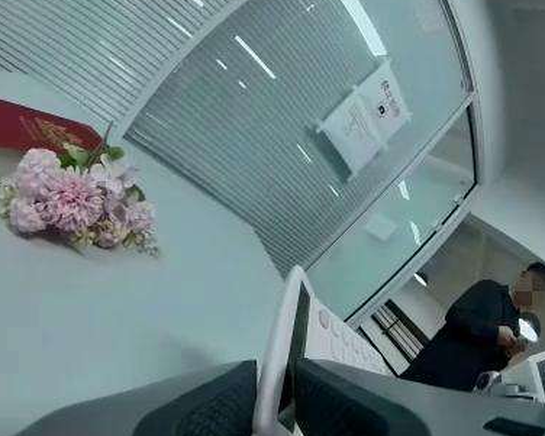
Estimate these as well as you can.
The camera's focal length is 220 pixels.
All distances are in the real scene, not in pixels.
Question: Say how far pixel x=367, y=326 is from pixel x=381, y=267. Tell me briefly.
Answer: Around 105.6 cm.

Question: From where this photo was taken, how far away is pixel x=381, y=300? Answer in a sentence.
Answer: The camera is 183.7 cm from pixel x=381, y=300.

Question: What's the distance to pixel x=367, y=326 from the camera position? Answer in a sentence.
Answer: The depth is 237.9 cm.

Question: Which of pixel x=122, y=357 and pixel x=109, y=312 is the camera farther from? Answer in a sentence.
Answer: Pixel x=109, y=312 sits farther back.

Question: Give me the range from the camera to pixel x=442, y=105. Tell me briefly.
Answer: Roughly 112.8 cm.

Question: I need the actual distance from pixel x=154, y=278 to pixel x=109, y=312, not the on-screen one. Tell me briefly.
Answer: approx 9.0 cm

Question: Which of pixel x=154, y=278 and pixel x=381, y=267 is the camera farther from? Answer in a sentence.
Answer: Pixel x=381, y=267 is the farther one.

